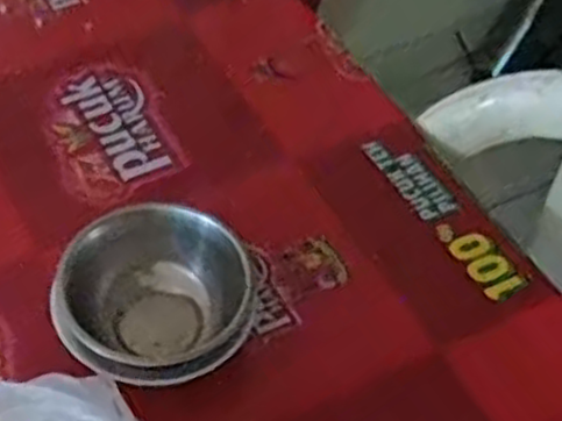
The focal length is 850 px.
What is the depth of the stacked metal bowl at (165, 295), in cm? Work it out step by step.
Edges: (49, 295), (256, 295)
Real size ~ 15.3 cm
Size in pixels = 256 - 49 = 207 px
Distance = focal length * real size / size in pixels = 850 * 15.3 / 207 = 62.8 cm
